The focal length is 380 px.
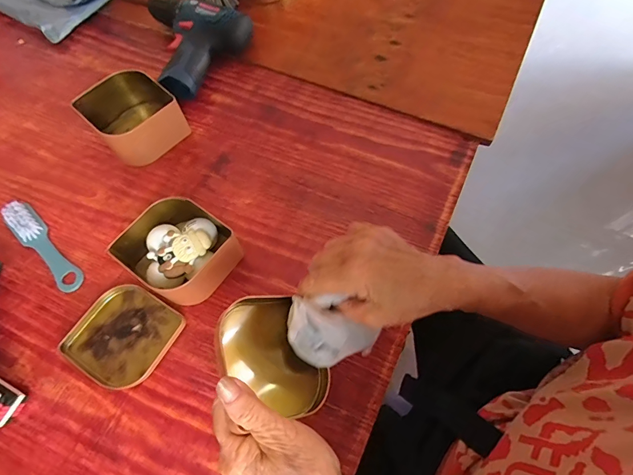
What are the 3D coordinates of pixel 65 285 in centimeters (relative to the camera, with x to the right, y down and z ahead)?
(-29.4, 5.6, 44.1)

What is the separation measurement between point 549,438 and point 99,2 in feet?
2.620

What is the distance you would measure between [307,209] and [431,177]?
0.535ft

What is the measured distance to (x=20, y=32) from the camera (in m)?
0.601

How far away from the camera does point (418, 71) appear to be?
0.535 metres

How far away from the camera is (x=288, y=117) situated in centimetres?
52.1

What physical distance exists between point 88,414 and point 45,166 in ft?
1.081

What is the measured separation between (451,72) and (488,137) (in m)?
0.110

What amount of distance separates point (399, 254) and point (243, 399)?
0.514ft

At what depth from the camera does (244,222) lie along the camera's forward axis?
1.514 ft

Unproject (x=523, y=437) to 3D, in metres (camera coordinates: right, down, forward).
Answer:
(0.157, 0.152, 0.287)

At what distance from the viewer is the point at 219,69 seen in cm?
55.8

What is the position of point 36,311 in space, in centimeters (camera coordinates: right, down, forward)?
(-31.9, 8.4, 42.9)

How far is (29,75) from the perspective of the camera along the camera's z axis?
572 millimetres

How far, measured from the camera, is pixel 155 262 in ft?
1.323

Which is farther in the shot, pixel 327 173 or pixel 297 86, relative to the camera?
pixel 297 86

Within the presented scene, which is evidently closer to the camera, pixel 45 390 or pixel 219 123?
pixel 45 390

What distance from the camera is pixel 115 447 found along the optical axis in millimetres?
370

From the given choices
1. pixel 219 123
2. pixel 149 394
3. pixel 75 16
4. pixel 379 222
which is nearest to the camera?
pixel 149 394

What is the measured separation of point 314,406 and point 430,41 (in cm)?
51.5

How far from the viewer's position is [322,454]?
10.05 inches

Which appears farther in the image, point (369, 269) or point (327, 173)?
point (327, 173)

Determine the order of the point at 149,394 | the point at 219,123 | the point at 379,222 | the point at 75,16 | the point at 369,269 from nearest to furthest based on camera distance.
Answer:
the point at 369,269
the point at 149,394
the point at 379,222
the point at 219,123
the point at 75,16
